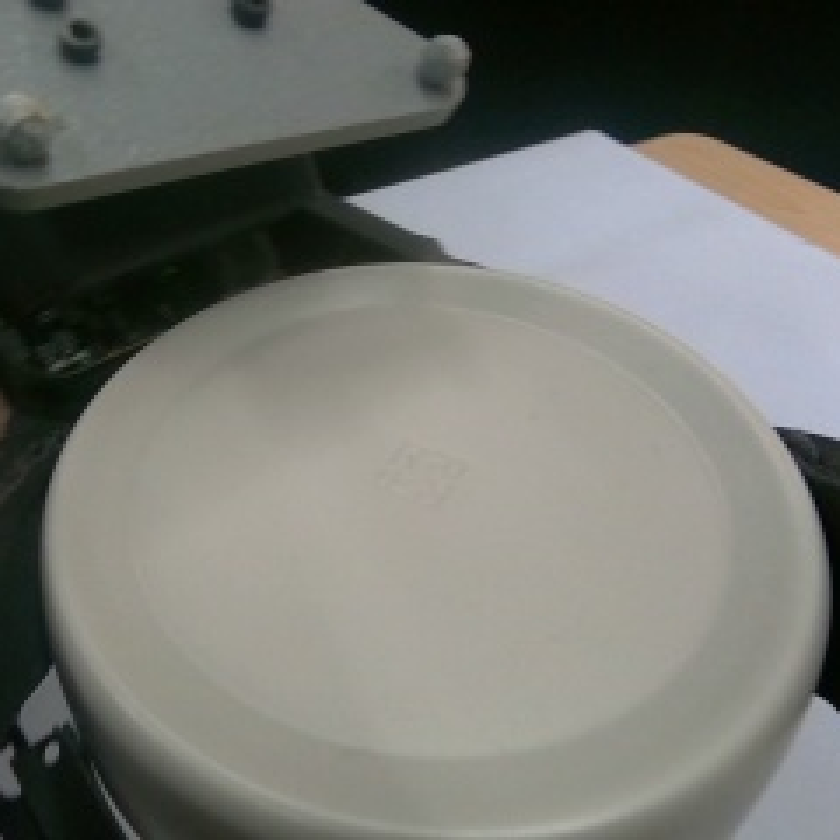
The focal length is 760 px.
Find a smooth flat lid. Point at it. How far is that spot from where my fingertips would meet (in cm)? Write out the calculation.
Where the fingertips would meet: at (401, 463), depth ≈ 11.2 cm
Smooth flat lid: at (425, 509), depth ≈ 7.4 cm
Ahead = object depth − fingertip depth = 7.4 − 11.2 = -3.8 cm
Right of the fingertips ≈ -0.1 cm
Down from the fingertips ≈ 0.2 cm
Distance = √(ahead² + right² + down²) = √((-3.8)² + (-0.1)² + 0.2²) = 3.8 cm
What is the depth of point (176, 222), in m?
0.126
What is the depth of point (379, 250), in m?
0.136
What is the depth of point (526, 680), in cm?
6.1
